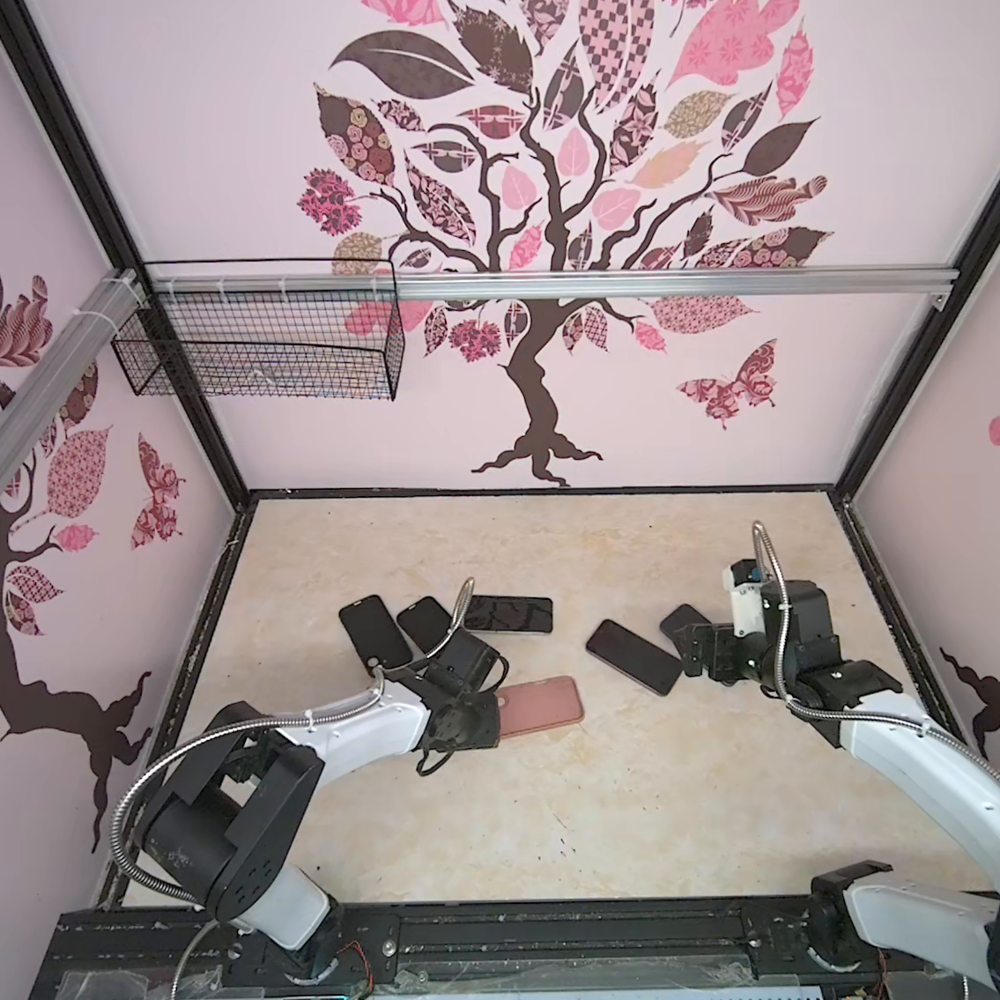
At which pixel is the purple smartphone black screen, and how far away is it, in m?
(639, 656), 1.006 m
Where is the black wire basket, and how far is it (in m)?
(218, 328), 0.968 m
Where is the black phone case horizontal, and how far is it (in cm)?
(541, 614), 106.0 cm
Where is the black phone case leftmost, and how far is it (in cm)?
(379, 644), 101.9 cm
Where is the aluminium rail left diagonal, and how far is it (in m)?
(17, 446), 0.674 m
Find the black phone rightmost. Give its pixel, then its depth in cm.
(683, 617), 105.3 cm
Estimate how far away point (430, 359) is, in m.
1.070
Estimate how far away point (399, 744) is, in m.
0.624
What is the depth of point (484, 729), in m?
0.824
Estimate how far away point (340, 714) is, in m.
0.551
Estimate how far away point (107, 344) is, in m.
0.827
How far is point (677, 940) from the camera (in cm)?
76.9
